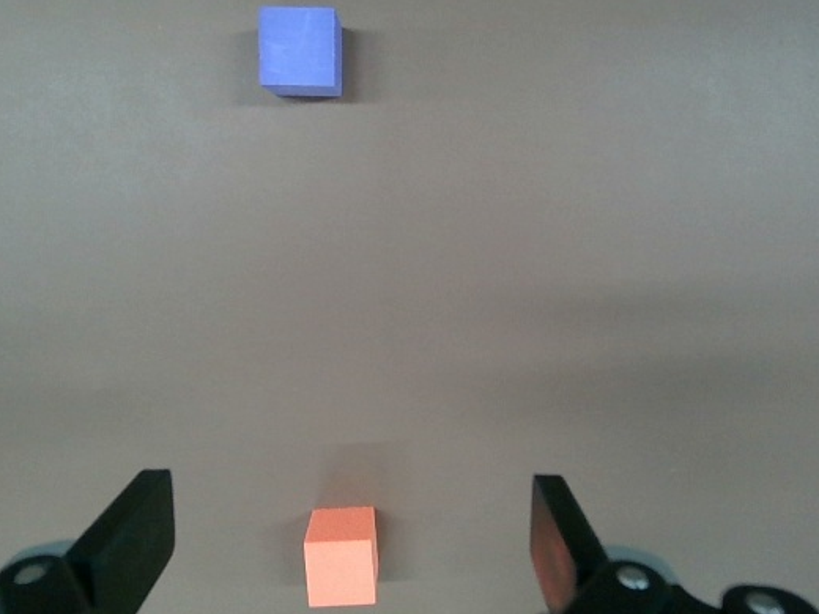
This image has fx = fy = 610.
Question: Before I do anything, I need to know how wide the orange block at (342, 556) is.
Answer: A gripper closing on the orange block at (342, 556) needs an opening of about 0.065m.

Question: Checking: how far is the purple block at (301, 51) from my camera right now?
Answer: The picture puts the purple block at (301, 51) at a depth of 0.475m.

